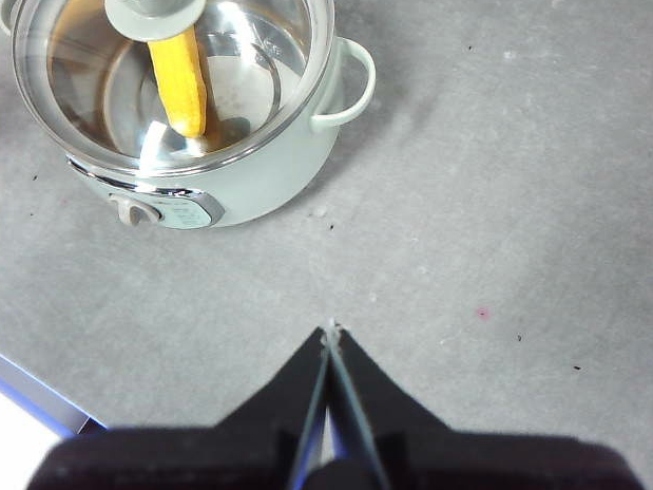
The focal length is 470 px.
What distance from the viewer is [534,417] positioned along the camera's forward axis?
1.324 feet

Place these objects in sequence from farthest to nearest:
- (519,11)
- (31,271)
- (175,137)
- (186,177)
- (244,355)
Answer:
(519,11) → (31,271) → (244,355) → (175,137) → (186,177)

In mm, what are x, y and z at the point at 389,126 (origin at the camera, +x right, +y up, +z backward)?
(64, 119, -477)

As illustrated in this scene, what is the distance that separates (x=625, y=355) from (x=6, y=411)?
54.6 cm

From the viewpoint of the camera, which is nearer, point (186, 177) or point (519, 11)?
point (186, 177)

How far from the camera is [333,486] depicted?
2.80 inches

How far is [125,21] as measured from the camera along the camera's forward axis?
0.331 metres

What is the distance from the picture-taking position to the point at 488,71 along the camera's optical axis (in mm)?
486

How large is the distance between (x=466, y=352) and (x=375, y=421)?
0.364m

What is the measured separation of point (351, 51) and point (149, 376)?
0.326 m

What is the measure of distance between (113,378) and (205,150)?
0.220 metres

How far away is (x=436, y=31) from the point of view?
0.501 meters

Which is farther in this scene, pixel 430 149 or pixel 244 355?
pixel 430 149

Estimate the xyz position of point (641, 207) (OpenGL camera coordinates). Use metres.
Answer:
(0.296, 0.035, -0.443)

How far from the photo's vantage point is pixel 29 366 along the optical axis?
0.436 m

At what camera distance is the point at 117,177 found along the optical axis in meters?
0.336

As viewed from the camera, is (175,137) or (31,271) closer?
(175,137)

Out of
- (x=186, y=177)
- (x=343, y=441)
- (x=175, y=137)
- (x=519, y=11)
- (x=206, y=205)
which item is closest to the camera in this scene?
(x=343, y=441)

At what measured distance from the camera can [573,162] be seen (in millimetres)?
457

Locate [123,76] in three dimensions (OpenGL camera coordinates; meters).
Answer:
(-0.174, 0.145, -0.414)

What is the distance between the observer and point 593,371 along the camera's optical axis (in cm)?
41.0

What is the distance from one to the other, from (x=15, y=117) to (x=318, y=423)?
539 millimetres

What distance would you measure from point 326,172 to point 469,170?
14.0 centimetres
